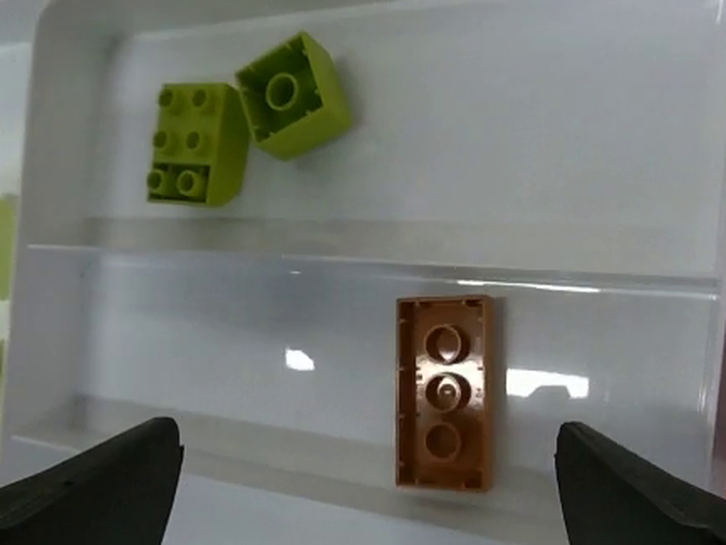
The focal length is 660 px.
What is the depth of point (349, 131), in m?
0.246
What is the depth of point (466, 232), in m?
0.227
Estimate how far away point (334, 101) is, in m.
0.230
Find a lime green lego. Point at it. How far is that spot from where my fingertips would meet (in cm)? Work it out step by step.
Where the fingertips would meet: at (364, 437), depth ≈ 14.9 cm
Lime green lego: at (202, 134), depth ≈ 24.6 cm
Ahead = object depth - fingertip depth = 24.6 - 14.9 = 9.7 cm
Right of the fingertips ≈ -6.5 cm
Down from the fingertips ≈ -10.1 cm
Distance = √(ahead² + right² + down²) = √(9.7² + (-6.5)² + (-10.1)²) = 15.4 cm
